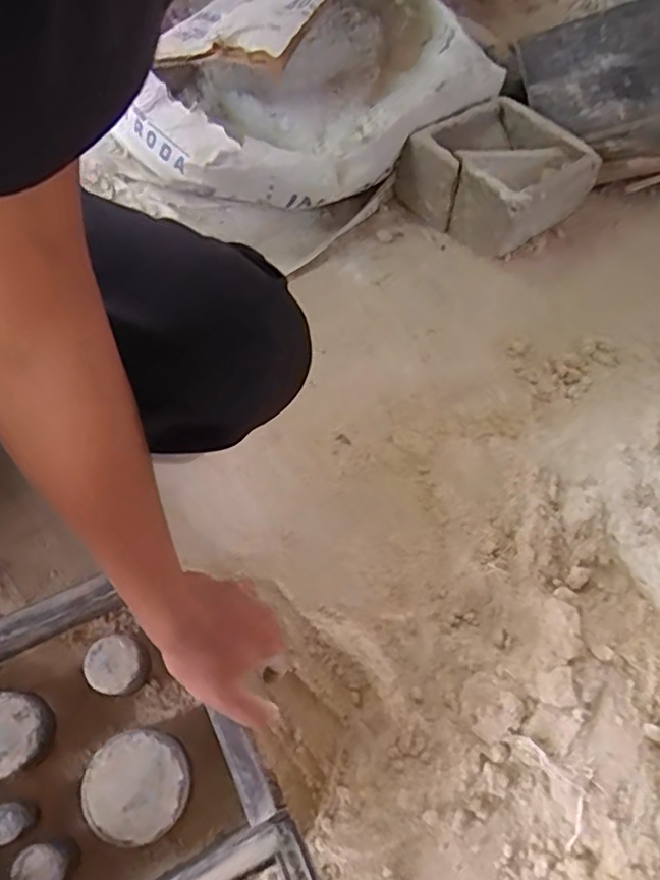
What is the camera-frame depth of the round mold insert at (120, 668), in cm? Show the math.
Edges: (82, 665), (150, 665)
Real size across the line of sight ≈ 5.6 cm
Apparent size = 150 − 82 = 68 px
Focal length ≈ 600 px
Distance from the camera = focal length × real size / apparent size = 600 × 5.6 / 68 = 49.4 cm
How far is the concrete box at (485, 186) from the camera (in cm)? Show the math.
Edges: (418, 131), (566, 218)
Real size across the line of sight ≈ 25.0 cm
Apparent size = √((566 − 418)² + (218 − 131)²) = 172 px
Distance from the camera = focal length × real size / apparent size = 600 × 25.0 / 172 = 87.2 cm
